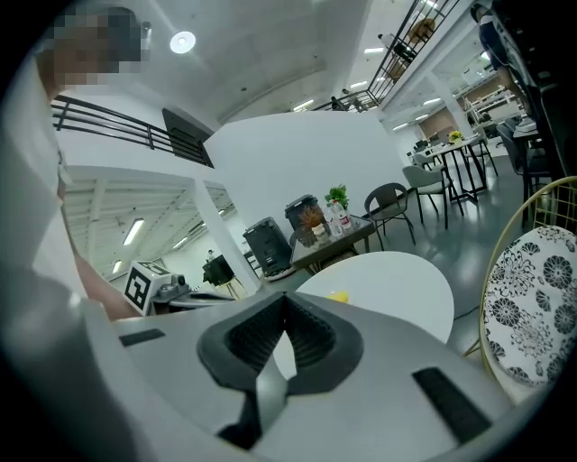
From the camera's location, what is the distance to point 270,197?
292.4cm

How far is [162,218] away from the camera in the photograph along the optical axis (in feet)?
9.77

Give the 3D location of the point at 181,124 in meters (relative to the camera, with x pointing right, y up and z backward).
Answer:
(-3.907, 3.833, -3.518)

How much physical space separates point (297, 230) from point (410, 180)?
1601mm

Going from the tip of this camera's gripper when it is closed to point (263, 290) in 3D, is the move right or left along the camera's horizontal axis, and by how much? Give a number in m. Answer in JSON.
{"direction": "left", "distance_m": 0.418}

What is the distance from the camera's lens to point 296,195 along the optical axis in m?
2.83

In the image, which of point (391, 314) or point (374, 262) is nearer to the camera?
point (391, 314)

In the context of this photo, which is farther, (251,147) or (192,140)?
(192,140)

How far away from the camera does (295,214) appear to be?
224.1 centimetres

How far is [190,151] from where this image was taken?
109.15 inches

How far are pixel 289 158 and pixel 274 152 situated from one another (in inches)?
14.92

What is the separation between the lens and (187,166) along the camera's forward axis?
2113 mm

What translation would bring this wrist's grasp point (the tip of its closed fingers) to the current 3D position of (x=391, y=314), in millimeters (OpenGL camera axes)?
(243, -143, -125)

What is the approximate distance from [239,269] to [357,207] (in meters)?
2.65

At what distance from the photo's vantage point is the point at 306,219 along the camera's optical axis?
119.3cm

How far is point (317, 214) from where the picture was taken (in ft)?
3.92

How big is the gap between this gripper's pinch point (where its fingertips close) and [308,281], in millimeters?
498

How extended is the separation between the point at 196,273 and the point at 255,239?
5.54m

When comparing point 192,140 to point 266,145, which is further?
point 192,140

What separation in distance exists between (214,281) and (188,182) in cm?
198.6

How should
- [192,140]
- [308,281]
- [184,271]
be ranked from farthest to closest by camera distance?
[184,271] → [192,140] → [308,281]

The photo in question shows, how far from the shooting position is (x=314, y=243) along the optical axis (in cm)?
107.6

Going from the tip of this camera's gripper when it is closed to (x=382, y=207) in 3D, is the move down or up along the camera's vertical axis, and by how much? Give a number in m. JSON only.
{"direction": "up", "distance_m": 0.324}

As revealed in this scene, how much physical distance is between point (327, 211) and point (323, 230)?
32.1cm

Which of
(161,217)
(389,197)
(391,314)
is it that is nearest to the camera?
(391,314)

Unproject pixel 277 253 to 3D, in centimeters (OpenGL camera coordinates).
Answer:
(-18.0, -44.8, -236.7)

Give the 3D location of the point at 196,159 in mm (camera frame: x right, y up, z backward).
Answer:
(-2341, 1757, -2890)
